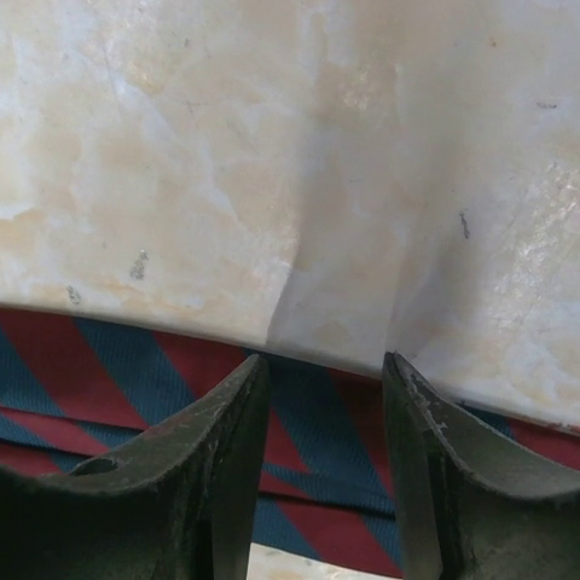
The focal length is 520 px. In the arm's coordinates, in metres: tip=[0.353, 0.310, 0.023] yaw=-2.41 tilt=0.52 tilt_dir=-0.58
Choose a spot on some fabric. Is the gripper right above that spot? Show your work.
Fabric: pixel (21, 387)
Going straight down, the gripper lands at: (328, 357)
Offset right in the picture ≈ -0.097 m
Offset up in the picture ≈ -0.014 m
Picture right, in the arm's axes = (cos(yaw), sin(yaw)) = (cos(-2.41), sin(-2.41)) = (-0.744, -0.668)
Picture up, in the arm's axes = (-sin(yaw), cos(yaw)) = (0.668, -0.744)
Move = offset right × picture right + offset up × picture up = -0.097 × (-0.744, -0.668) + (-0.014) × (0.668, -0.744) = (0.063, 0.075) m
Goal = tip + move = (0.353, 0.310) + (0.063, 0.075) = (0.416, 0.385) m
Length of the move = √(0.063² + 0.075²) = 0.098 m
Lined up (within 0.02 m)? 0.098 ≥ 0.02, so no
